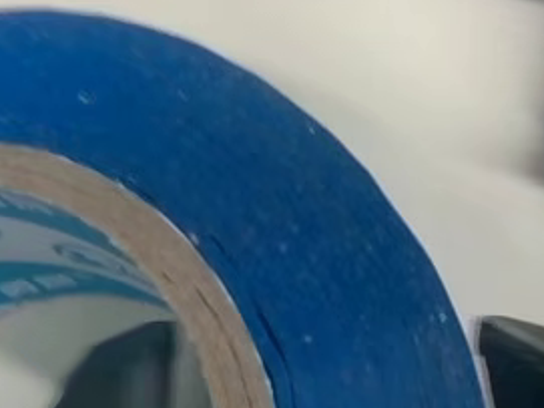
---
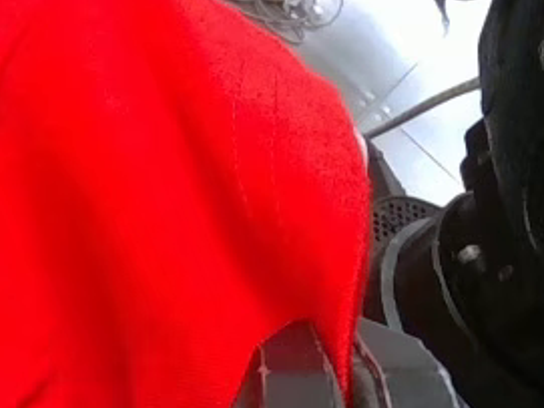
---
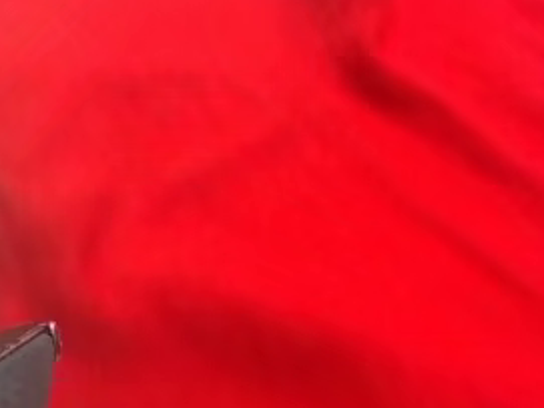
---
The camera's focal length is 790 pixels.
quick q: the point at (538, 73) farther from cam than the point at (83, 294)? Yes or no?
Yes
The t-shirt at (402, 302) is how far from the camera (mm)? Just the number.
190
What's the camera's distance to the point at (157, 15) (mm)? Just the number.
236
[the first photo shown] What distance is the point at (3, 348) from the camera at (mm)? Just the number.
121
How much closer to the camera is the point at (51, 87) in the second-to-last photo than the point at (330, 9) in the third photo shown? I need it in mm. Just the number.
108
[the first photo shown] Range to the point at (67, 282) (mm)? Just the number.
114
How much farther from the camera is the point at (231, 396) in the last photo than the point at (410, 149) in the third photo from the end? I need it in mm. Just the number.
24
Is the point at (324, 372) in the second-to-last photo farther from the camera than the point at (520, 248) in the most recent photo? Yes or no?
No
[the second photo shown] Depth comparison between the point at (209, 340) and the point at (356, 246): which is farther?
point at (209, 340)
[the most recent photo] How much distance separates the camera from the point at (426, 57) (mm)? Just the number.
253
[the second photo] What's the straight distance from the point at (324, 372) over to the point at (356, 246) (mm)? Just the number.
17
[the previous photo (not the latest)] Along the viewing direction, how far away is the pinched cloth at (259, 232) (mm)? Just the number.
102
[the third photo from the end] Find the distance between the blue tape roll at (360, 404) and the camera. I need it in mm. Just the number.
77
